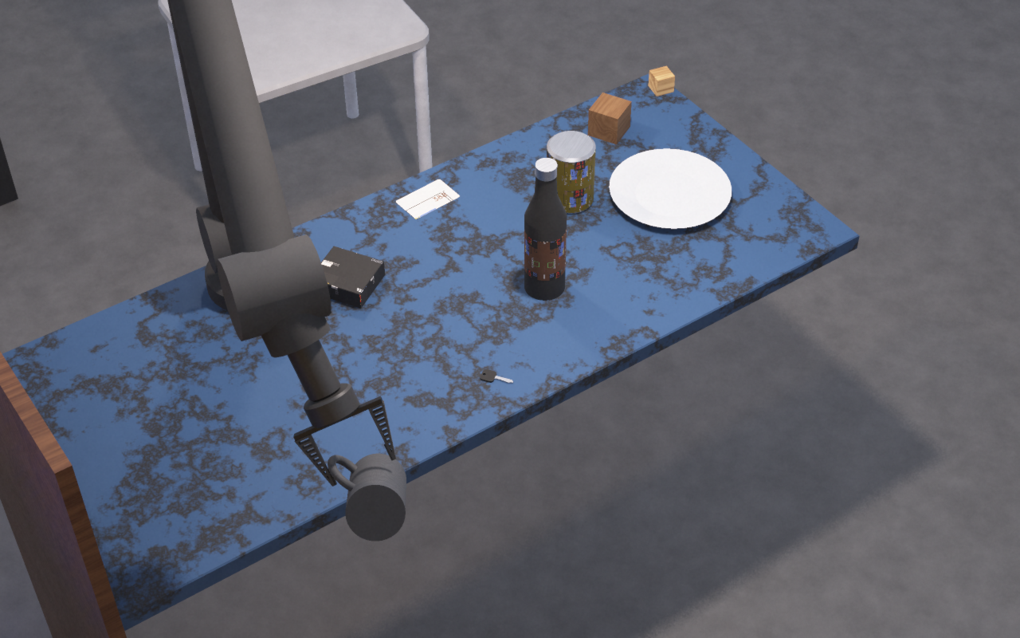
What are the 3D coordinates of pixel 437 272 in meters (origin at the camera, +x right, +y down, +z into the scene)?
(-0.108, -0.069, 2.348)

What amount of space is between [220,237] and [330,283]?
180 millimetres

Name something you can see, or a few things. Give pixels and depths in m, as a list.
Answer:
- bottle (545,236): 2.215 m
- mug (373,494): 1.792 m

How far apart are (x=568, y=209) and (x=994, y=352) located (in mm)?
1161

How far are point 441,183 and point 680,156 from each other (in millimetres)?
382

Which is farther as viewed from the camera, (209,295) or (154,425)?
(209,295)

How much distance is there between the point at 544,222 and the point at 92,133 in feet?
5.907

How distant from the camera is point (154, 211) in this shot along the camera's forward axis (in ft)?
11.370

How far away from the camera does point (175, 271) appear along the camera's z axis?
3331 mm

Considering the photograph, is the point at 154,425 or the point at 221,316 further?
the point at 221,316

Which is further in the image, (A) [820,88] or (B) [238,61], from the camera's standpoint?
(A) [820,88]

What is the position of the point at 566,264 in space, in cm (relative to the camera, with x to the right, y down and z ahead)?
(8.4, -8.1, 235.8)

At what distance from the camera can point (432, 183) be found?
2489 millimetres

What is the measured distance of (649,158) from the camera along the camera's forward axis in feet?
8.236

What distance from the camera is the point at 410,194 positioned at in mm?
2470

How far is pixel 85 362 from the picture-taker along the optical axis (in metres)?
2.222

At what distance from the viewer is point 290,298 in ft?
5.723

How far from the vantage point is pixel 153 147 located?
362.1 centimetres
